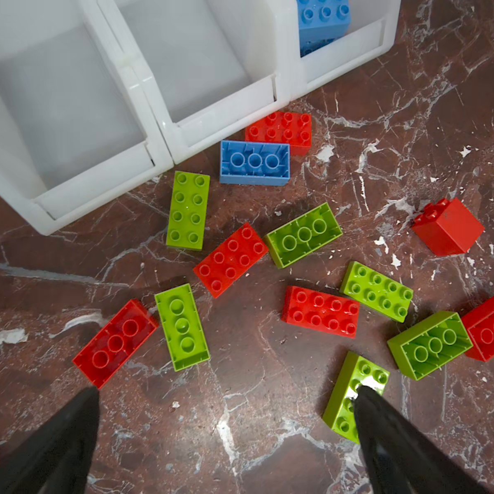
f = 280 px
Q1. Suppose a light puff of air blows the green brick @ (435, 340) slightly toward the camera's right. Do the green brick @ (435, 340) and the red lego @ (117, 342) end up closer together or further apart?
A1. further apart

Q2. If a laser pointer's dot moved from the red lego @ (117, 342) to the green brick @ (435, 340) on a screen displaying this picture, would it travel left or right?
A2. right

